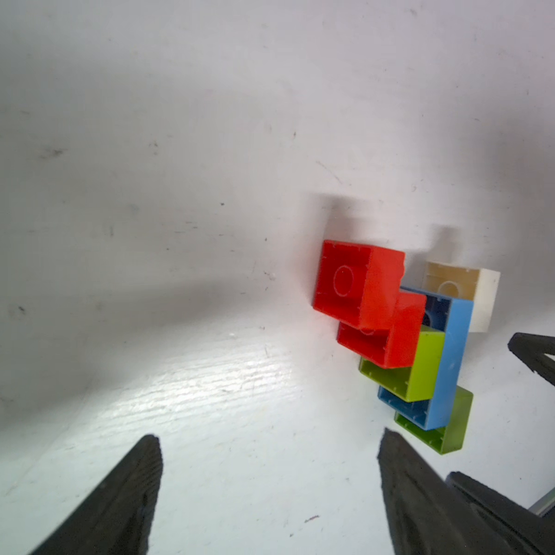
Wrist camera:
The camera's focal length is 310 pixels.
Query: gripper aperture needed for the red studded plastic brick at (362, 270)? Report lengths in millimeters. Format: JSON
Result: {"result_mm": 35}
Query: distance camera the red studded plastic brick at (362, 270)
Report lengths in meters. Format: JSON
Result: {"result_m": 0.125}
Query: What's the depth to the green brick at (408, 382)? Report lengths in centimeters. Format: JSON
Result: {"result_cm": 14.4}
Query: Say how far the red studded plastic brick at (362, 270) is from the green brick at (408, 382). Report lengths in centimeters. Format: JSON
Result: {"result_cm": 5.9}
